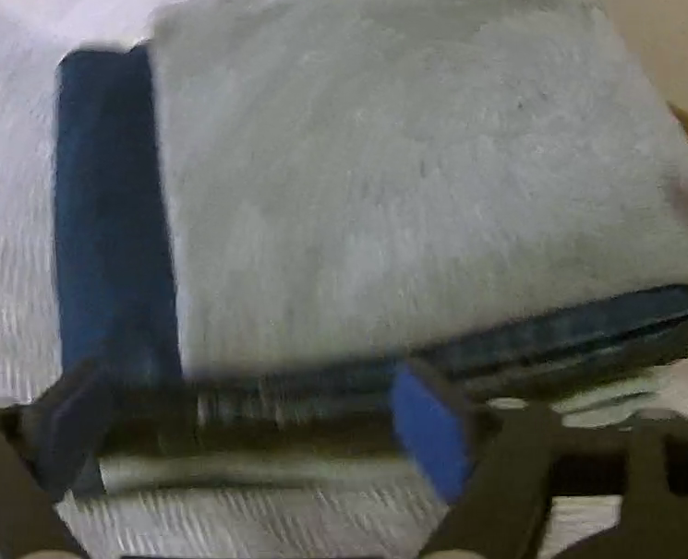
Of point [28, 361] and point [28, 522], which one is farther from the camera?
point [28, 361]
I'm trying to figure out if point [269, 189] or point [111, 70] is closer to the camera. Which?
point [269, 189]
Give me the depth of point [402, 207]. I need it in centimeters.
about 26.5 centimeters
